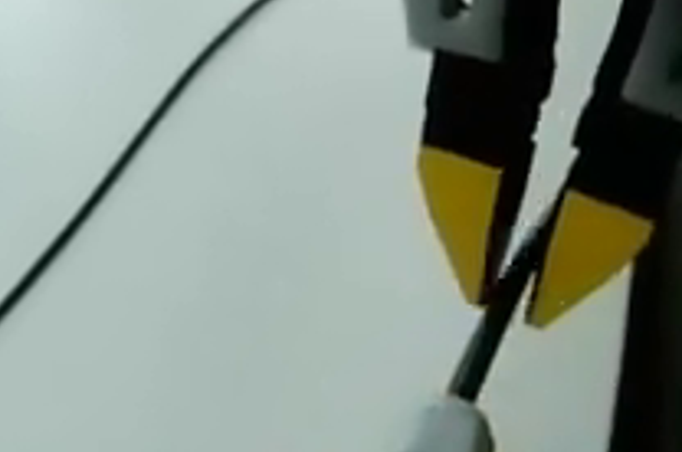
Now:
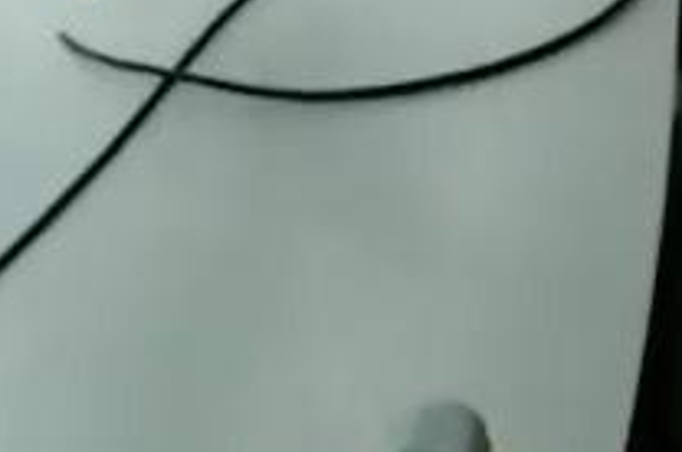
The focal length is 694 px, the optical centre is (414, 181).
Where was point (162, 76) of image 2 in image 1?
[152, 109]
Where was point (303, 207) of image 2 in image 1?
[297, 234]
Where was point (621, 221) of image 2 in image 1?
hidden
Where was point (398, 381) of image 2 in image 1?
[401, 402]
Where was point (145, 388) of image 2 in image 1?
[153, 422]
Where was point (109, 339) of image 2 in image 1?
[115, 376]
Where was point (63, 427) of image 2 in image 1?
out of view
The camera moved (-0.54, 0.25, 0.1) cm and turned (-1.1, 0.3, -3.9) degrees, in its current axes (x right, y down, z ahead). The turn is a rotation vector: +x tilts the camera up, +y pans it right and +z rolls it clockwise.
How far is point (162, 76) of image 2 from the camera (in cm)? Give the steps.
In image 1: (152, 109)
Lens distortion: too large to triangulate
Estimated depth ≈ 40.0 cm
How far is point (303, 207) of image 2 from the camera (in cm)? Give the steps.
In image 1: (297, 234)
Lens distortion: small
Corrected for the turn = (297, 234) rotated by (1.1, -0.3, 3.9) degrees = (291, 212)
Disparity in x = 291 − 303 = -12 px
Pixels from centre = 291 − 414 = -123 px
Depth = (focal length × move right − pixels from centre × move ahead) / disparity = (694 × (-0.54) − (-123) × 0.1) / (-12) = (-374.76 − (-12.3)) / (-12) = -362.46 / (-12) = 30.2 cm
